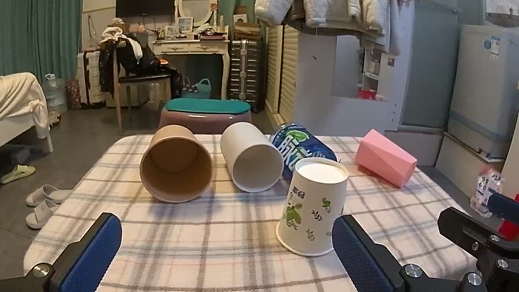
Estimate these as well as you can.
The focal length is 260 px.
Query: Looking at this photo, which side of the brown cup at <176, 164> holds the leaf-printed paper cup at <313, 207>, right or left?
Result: right
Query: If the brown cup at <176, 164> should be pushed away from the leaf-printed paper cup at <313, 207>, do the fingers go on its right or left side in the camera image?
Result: right
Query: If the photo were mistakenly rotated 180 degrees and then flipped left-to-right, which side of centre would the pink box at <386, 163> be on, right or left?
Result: right
